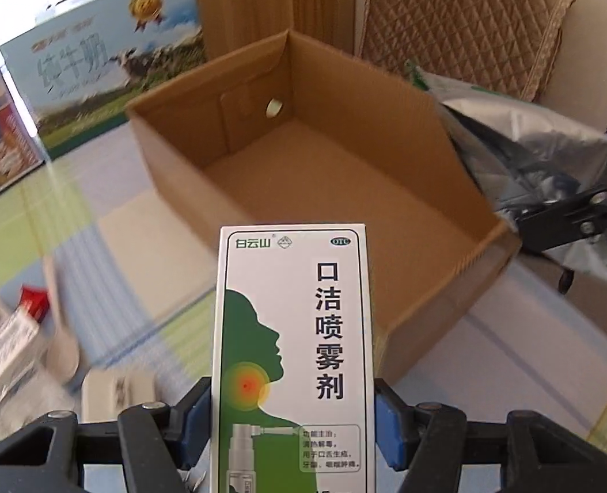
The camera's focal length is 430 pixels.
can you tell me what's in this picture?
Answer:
a gripper is holding a white and green medicine box with chinese writing in front of an open cardboard box on a checked tablecloth, with a spoon and other small items off to the left.
Please tell me whether the surface at [578, 398] or the surface at [290, 79] is farther from the camera.
Answer:
surface at [290, 79]
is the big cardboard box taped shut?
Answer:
no, its top is open.
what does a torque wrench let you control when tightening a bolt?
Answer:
how much twisting force you apply
Camera-to-checked tablecloth at [14, 239] range? Report lengths in centimetres. Number only.
Answer:
44.6
Of the wooden spoon at [63, 337] and the spot at [118, 394], which lies nearer to the camera?
Answer:
spot at [118, 394]
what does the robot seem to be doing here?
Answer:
putting a small box into a bigger one
